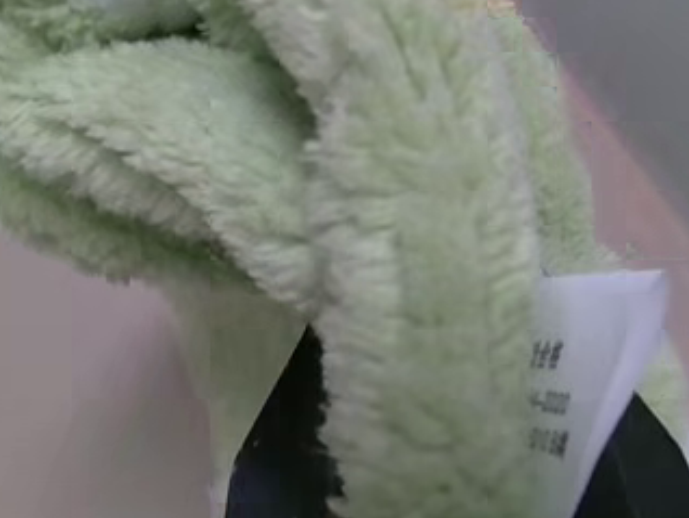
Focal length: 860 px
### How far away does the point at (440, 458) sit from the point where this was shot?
6.2 cm

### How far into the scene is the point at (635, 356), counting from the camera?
6.6 cm

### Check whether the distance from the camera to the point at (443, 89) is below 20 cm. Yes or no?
Yes

